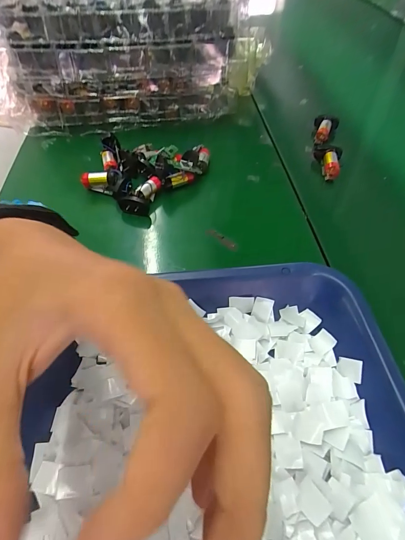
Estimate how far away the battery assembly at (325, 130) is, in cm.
44.5
